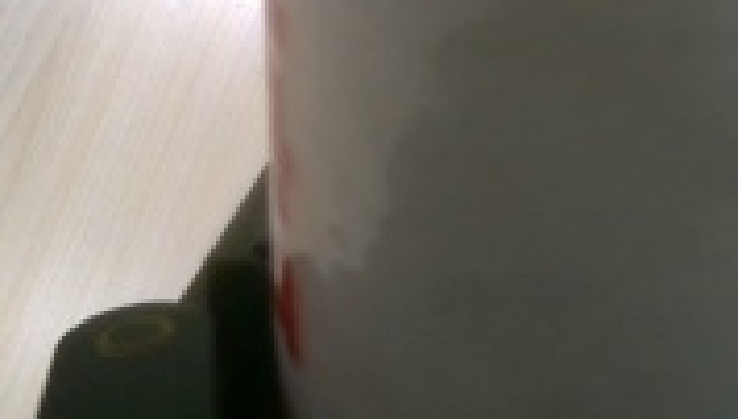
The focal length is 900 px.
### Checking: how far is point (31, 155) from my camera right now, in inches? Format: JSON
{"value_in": 11.9}

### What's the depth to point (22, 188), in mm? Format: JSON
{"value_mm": 305}

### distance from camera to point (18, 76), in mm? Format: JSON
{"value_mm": 276}

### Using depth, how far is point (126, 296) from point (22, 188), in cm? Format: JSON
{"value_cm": 12.5}

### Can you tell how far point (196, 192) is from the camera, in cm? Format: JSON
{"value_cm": 45.0}

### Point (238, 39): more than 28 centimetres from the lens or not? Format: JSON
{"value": true}

